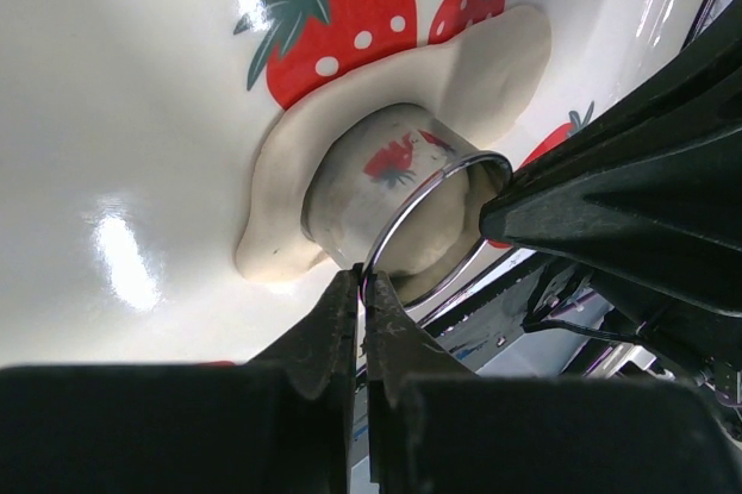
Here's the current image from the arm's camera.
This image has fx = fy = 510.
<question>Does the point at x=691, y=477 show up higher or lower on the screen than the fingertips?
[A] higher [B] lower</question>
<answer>[B] lower</answer>
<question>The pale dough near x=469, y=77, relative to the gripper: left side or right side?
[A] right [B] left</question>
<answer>[A] right</answer>
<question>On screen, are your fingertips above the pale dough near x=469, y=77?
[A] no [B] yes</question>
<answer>[A] no</answer>
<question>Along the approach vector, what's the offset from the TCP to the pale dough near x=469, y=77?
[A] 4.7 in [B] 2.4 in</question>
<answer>[B] 2.4 in</answer>
